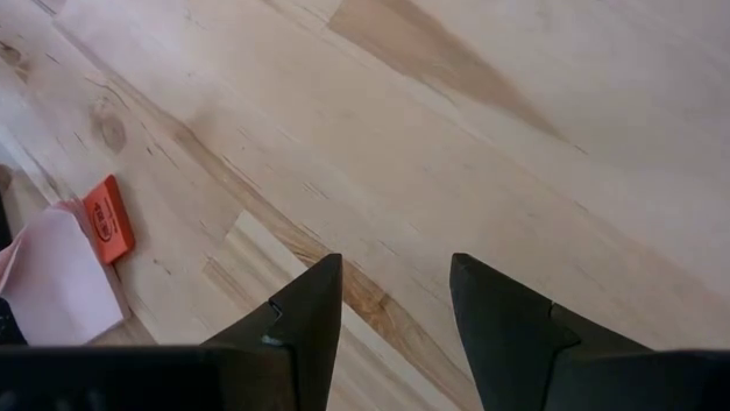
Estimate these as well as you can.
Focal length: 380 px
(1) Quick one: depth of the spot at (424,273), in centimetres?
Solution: Maybe 15.6 cm.
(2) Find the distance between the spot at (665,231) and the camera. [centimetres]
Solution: It's roughly 13.1 cm from the lens.
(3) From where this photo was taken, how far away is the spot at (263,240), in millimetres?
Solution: Around 185 mm.
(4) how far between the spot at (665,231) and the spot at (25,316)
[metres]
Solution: I'd say 0.336 m.
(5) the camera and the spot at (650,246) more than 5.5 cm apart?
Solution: Yes.
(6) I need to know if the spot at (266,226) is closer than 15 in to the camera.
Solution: Yes.
